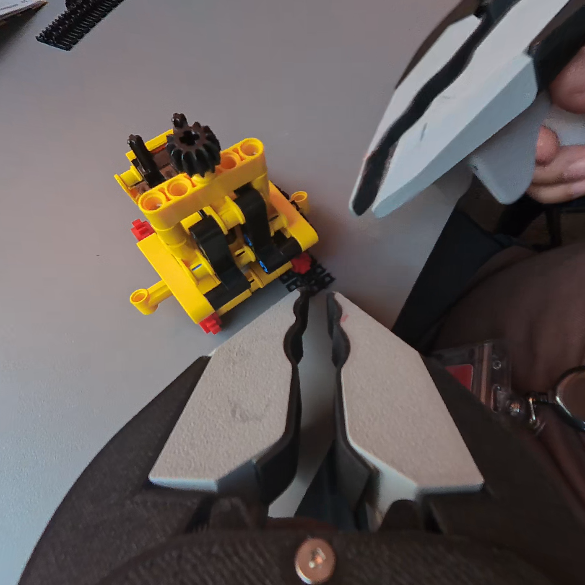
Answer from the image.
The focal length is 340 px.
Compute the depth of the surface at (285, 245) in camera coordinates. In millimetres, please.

129 mm

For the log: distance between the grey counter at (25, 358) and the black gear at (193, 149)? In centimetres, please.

12.2 cm

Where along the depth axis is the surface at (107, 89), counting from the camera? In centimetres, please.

22.3 cm

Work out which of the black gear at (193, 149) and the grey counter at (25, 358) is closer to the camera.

The black gear

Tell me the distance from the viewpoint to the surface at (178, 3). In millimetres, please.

264 mm

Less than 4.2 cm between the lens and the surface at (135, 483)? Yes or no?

No

